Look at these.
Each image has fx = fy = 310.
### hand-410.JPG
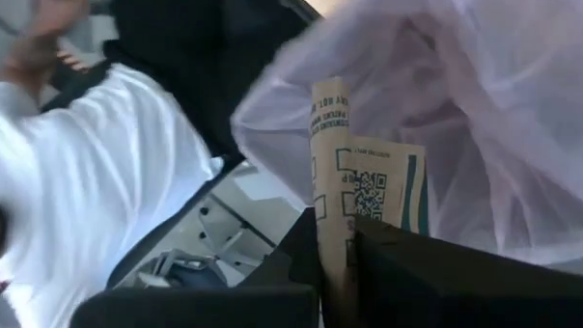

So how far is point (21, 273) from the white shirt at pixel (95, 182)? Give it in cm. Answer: 19.2
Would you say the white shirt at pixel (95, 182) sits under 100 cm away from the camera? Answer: Yep
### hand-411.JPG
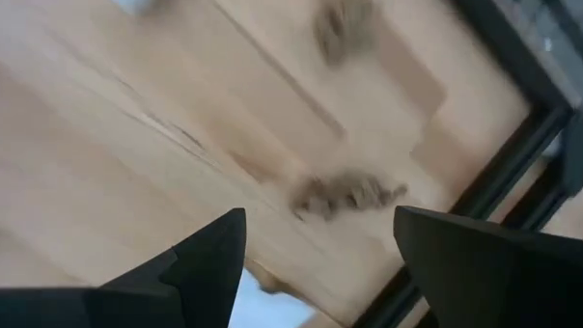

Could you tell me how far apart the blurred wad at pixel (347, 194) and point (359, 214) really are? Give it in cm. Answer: 2.5
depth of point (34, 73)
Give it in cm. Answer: 21.0
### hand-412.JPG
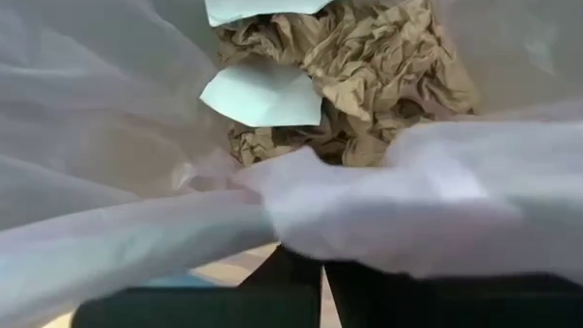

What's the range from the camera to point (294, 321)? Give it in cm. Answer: 4.1
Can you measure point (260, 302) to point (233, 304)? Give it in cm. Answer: 0.4
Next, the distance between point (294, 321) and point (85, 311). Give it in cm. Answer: 2.6
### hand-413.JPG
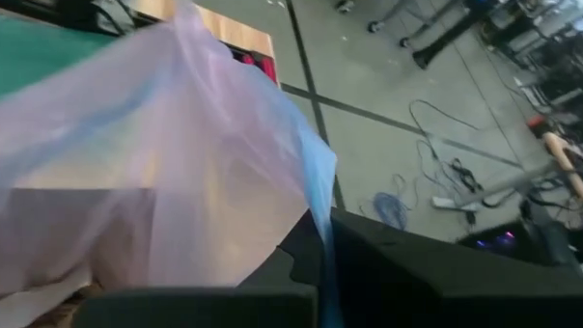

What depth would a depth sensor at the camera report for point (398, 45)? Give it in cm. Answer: 369.0
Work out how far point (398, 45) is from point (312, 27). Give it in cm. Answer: 145.9
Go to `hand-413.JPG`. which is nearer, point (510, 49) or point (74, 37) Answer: point (74, 37)
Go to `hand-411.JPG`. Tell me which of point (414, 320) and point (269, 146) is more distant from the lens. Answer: point (414, 320)
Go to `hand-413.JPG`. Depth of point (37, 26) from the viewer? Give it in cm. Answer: 44.3
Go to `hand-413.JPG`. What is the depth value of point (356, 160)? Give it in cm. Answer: 220.2
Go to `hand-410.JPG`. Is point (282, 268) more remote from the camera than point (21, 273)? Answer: Nope
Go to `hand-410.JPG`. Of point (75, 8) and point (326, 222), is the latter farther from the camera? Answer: Nope
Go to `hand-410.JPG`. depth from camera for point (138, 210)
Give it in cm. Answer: 62.7
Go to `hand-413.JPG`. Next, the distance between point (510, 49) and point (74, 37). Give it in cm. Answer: 608.9
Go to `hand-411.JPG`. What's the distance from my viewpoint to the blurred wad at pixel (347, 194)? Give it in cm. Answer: 26.4
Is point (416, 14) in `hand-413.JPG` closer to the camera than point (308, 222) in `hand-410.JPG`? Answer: Nope
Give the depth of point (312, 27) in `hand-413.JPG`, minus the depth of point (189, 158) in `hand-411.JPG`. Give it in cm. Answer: 248.9
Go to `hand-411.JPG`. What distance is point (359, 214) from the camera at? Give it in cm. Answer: 27.4
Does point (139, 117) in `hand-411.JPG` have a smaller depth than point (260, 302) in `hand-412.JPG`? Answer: Nope
